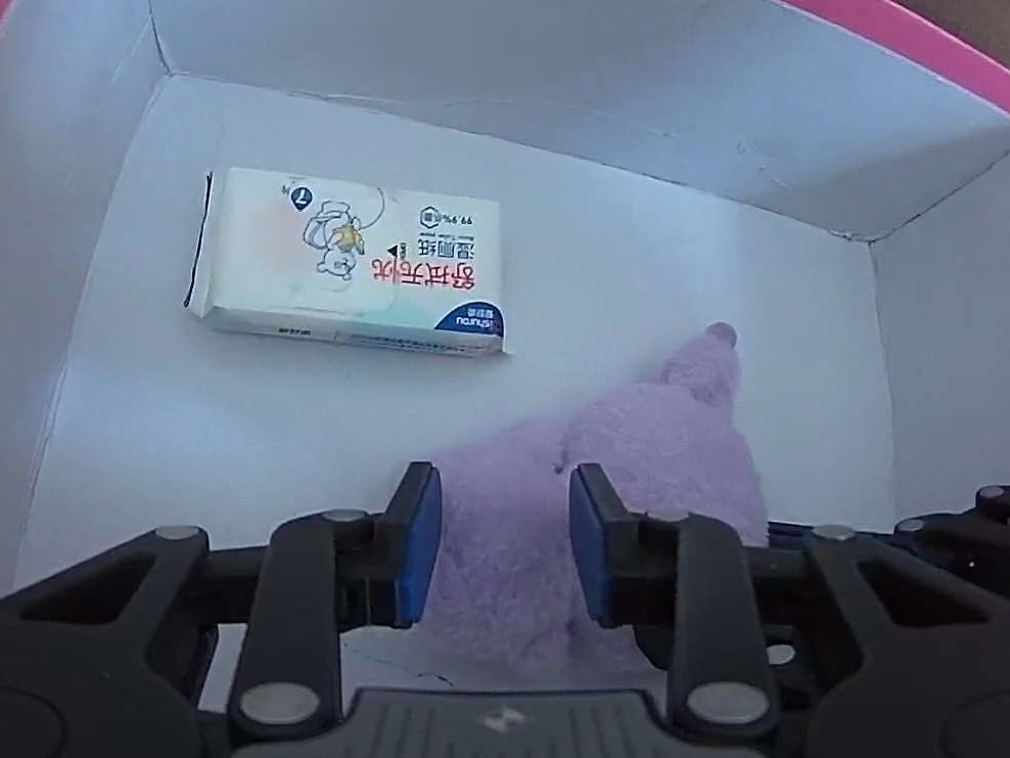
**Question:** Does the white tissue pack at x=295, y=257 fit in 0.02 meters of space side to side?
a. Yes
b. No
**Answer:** b

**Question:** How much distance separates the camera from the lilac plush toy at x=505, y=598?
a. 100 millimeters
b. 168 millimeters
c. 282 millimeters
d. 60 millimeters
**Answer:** b

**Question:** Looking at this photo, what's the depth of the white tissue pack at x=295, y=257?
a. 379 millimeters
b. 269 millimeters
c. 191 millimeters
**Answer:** c

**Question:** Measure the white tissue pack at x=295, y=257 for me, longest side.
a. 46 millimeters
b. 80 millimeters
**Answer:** b

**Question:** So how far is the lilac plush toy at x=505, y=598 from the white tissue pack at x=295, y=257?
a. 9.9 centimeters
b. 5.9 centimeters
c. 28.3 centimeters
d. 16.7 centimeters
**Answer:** a

